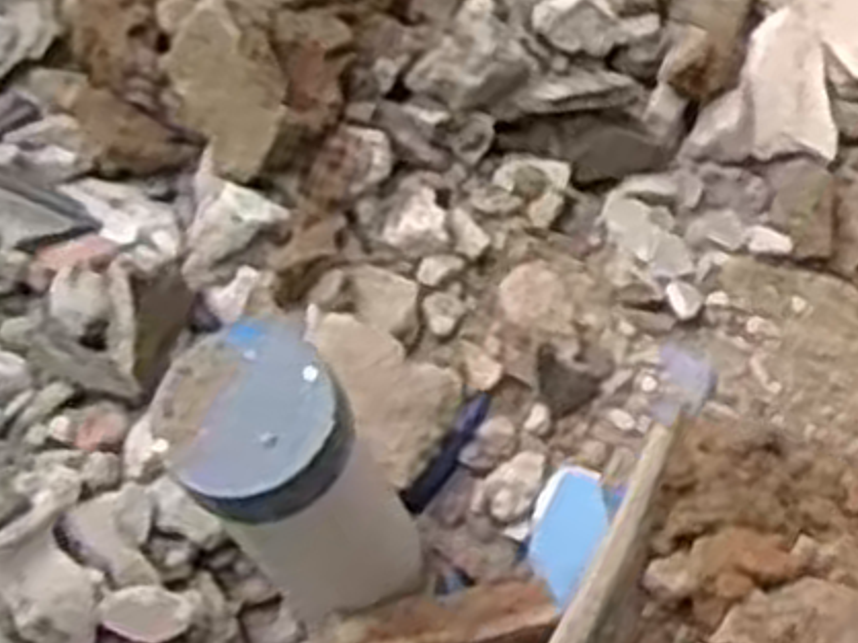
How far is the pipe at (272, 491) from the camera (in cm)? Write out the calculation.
Opposite edges: (207, 335), (352, 613)
True size ≈ 22.4 cm
Size in the image = √((352 - 207)² + (613 - 335)²) = 314 px
Focal length ≈ 1600 px
Distance = focal length · true size / size in the image = 1600 · 22.4 / 314 = 114.1 cm
